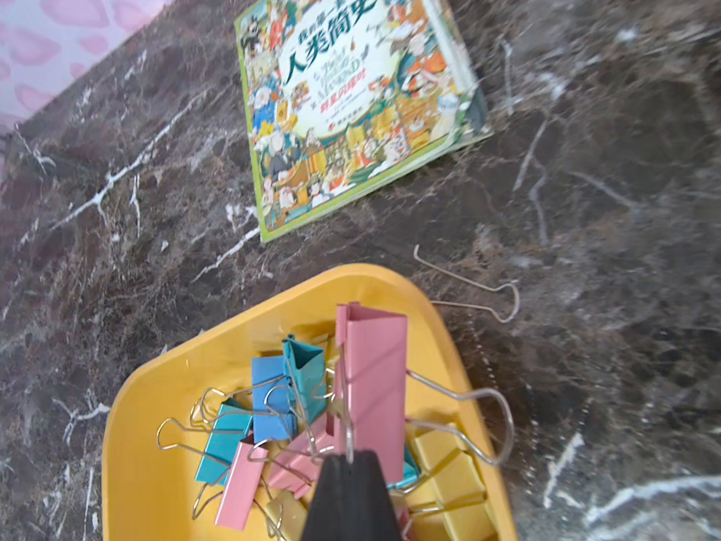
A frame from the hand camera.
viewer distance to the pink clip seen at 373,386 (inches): 4
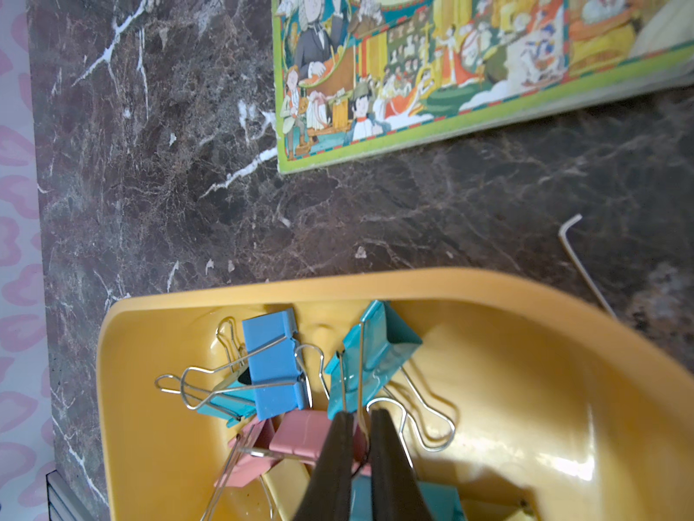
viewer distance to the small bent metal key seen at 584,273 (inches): 4
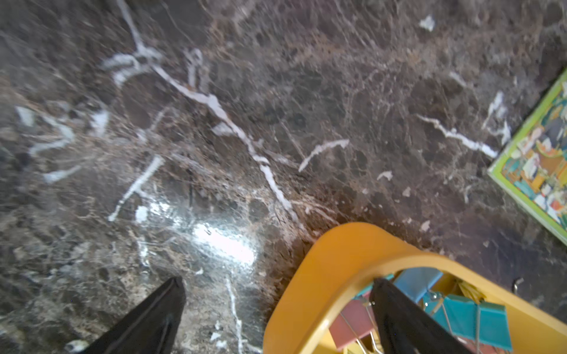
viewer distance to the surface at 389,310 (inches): 3
